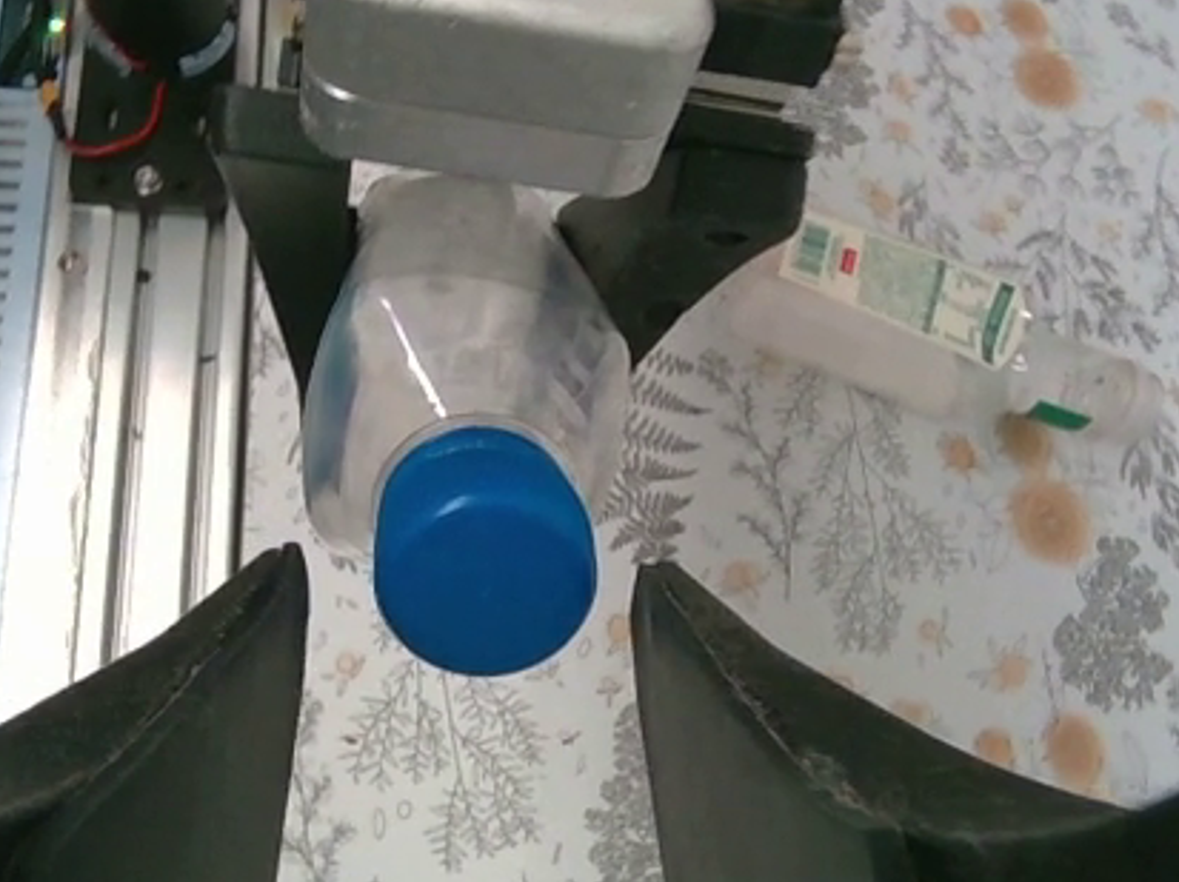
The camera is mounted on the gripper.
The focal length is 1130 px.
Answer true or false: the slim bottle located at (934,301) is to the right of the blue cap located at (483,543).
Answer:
True
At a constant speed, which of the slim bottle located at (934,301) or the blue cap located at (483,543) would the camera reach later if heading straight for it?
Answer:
The slim bottle
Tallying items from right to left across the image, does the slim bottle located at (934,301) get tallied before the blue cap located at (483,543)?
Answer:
Yes
